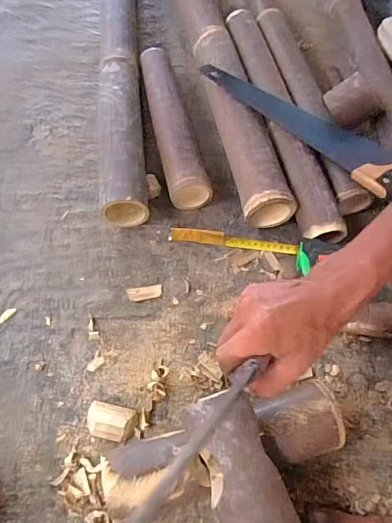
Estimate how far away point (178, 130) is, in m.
0.69
